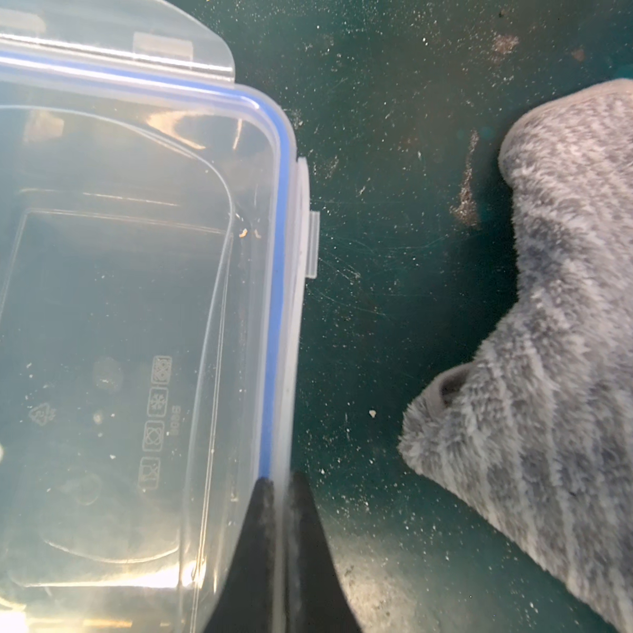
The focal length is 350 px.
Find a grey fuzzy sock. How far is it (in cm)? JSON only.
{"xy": [609, 383], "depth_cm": 12.5}
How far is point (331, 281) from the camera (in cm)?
19.3
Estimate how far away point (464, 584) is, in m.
0.159
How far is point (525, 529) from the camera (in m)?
0.139
